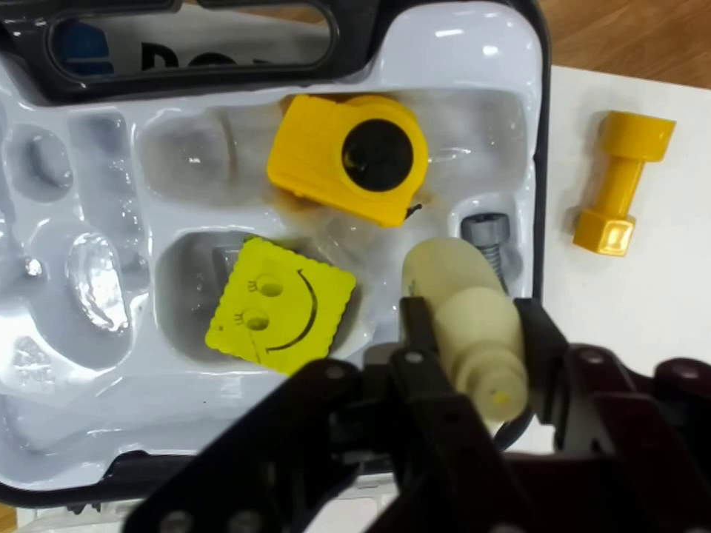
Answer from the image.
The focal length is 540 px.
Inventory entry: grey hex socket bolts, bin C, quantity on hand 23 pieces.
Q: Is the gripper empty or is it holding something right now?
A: Holding something
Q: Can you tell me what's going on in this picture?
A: A black gripper holds a cream-coloured object over a glossy moulded tray containing a yellow tape measure, a yellow sponge with a smiley face and a grey bolt, with a yellow bolt-like piece lying to the right.
Q: Depth order question: does the grey screw at (485,229) come after pixel (697,257) going away from the camera? (Y/N)
A: N
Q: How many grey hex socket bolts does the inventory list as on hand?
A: 23 pieces
Q: Let me check the distance from the yellow sponge at (286,303) to pixel (533,433). Measure in millimetres.
A: 189
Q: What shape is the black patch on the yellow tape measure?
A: Round
Q: From this vantage point, how far off is the yellow sponge at (286,303) in millimetres?
A: 226
